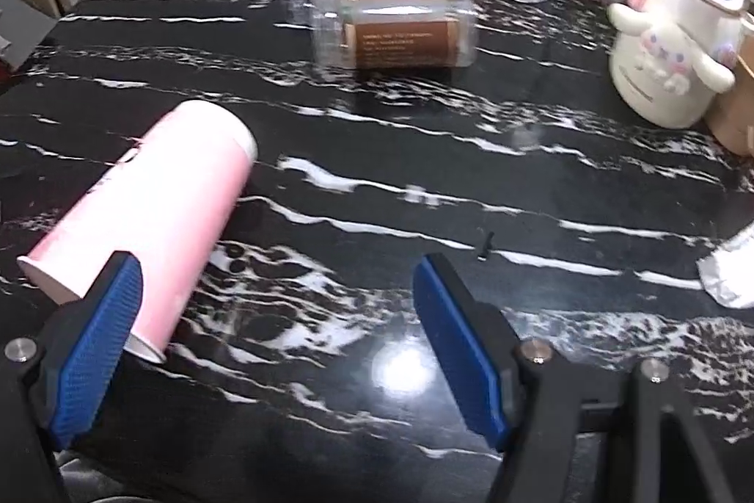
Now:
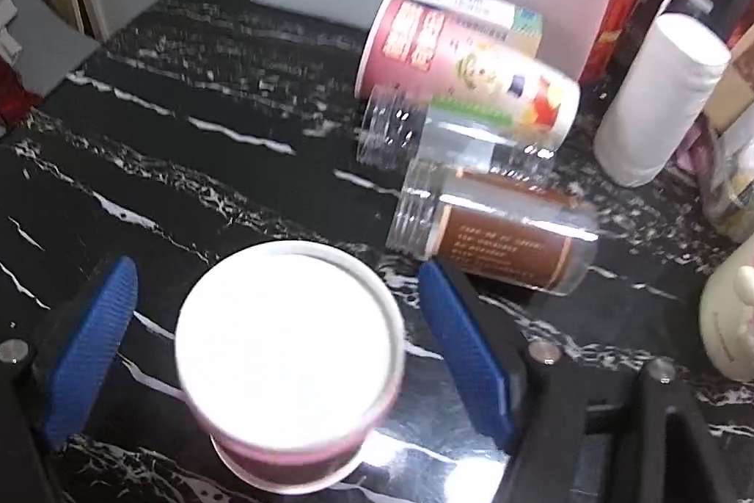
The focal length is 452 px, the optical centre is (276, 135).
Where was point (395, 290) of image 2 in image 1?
[331, 83]
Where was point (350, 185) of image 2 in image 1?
[287, 29]
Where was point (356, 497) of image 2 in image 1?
[325, 227]
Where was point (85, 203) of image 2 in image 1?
[89, 86]
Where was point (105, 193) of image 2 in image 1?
[104, 77]
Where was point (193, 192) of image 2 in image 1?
[170, 58]
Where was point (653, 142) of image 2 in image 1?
out of view
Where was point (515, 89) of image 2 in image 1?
out of view
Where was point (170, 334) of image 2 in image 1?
hidden
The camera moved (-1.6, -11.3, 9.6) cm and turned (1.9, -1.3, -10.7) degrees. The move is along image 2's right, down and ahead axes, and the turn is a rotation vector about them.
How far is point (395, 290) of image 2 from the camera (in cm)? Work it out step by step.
Same point in image 1: (331, 83)
Lens distortion: too large to triangulate
Depth: about 25.6 cm
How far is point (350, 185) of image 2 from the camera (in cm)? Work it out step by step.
Same point in image 1: (287, 29)
Lens distortion: small
With the camera's turn undone = (287, 29) rotated by (-1.9, 1.3, 10.7) degrees = (315, 49)
Shift in y = 49 - 185 = -136 px
Pixels from centre = 49 - 135 = -86 px
Depth = (focal length * move down - pixels from centre * move ahead) / shift = (452 * (-11.3) - (-86) * 9.6) / (-136) = (-5107.6 - (-825.6)) / (-136) = -4282 / (-136) = 31.5 cm
